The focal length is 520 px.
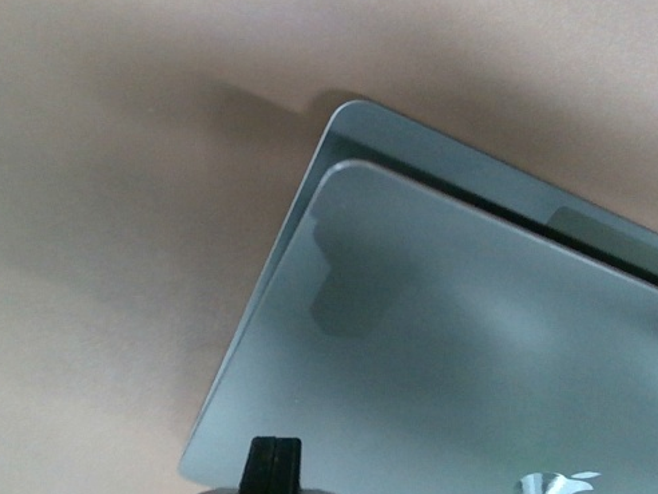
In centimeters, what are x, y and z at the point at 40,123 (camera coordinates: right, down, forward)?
(-10.1, -4.3, 17.9)

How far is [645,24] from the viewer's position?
0.16 m

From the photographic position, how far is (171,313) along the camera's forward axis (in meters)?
0.22

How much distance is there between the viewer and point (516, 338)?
0.22 meters

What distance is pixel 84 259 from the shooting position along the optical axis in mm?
206

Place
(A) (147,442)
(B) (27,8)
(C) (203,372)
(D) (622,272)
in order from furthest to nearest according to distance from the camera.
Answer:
(A) (147,442) → (C) (203,372) → (D) (622,272) → (B) (27,8)

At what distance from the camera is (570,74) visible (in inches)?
6.64

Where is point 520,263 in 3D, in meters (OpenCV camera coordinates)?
(0.072, 0.006, 0.198)

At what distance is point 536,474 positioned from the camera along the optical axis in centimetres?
25.7

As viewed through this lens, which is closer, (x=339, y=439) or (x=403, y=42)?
(x=403, y=42)

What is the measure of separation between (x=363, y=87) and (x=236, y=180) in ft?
0.18

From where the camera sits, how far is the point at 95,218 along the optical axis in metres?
0.20

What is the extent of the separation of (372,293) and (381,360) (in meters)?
0.04

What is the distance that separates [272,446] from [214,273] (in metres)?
0.08

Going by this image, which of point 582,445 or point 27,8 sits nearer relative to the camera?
point 27,8

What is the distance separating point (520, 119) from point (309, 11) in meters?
0.08

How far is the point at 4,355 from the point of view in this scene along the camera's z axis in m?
0.23

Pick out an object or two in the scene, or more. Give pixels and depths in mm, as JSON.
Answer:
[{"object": "lid", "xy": [478, 347], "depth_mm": 219}]
